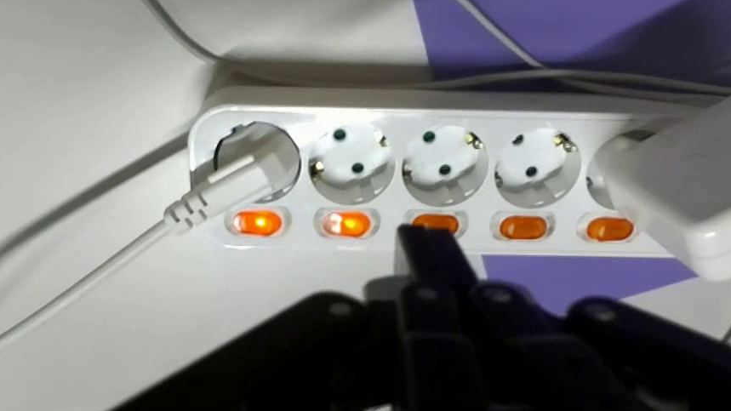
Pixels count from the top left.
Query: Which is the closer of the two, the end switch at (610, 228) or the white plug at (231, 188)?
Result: The white plug
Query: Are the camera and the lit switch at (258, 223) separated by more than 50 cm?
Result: Nope
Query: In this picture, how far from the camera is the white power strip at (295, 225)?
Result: 29 cm
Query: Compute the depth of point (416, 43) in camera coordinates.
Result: 30 cm
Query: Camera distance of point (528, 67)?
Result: 31 cm
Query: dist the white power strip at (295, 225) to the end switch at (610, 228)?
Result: 15 cm
